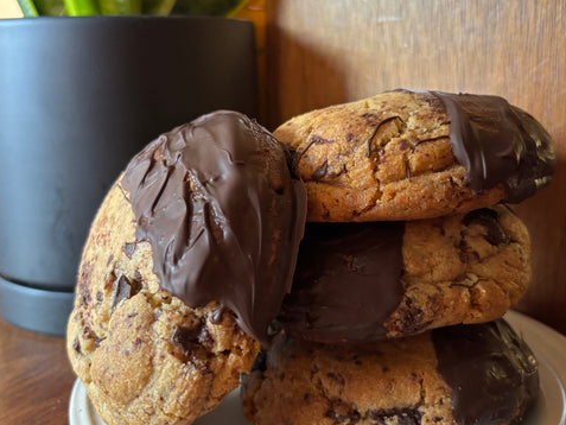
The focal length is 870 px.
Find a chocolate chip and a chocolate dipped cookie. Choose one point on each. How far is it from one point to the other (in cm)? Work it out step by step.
Chocolate chip: pixel (395, 419), depth ~ 25.2 cm
Chocolate dipped cookie: pixel (185, 273), depth ~ 23.0 cm
Difference in the image plane ~ 7.4 cm
Depth difference = 25.2 - 23.0 = 2.2 cm
Total distance = sqrt(difference in the image plane**2 + depth difference**2) = sqrt(7.4**2 + 2.2**2) = 7.7 cm
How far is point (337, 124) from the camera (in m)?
0.252
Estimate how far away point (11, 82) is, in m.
0.346
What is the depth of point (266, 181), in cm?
24.1
